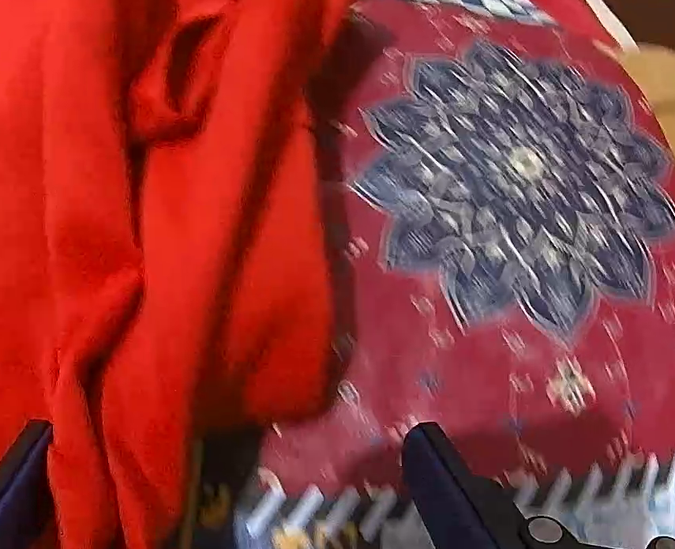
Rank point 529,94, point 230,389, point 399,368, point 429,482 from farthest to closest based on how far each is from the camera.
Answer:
point 529,94 > point 399,368 > point 230,389 > point 429,482

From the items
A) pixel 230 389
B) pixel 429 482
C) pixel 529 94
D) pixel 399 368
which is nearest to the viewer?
pixel 429 482

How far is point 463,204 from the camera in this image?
0.16 meters

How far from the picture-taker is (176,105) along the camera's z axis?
0.13 m

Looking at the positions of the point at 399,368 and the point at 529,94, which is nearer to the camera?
the point at 399,368

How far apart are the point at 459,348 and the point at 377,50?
125mm

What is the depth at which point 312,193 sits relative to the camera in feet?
0.43

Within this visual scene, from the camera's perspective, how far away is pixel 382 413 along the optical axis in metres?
0.14

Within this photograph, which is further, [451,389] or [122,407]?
[451,389]

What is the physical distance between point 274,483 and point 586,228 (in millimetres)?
126

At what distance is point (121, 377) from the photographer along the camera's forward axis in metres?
0.10

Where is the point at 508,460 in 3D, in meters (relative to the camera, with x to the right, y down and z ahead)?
(0.050, 0.050, 0.124)

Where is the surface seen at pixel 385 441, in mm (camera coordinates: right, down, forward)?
(15, 46, 131)

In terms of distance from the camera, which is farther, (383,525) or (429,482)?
(383,525)

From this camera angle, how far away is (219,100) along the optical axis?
0.13 meters

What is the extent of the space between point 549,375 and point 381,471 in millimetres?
57

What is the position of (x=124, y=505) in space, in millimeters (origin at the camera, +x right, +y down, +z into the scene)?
(-45, 51, 91)

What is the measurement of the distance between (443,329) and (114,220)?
98 millimetres

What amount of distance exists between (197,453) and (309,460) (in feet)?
0.10

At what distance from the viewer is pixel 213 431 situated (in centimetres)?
12.8

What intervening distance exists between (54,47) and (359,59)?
12.1 cm

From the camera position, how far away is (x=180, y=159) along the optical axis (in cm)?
12.7

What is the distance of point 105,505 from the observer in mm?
88
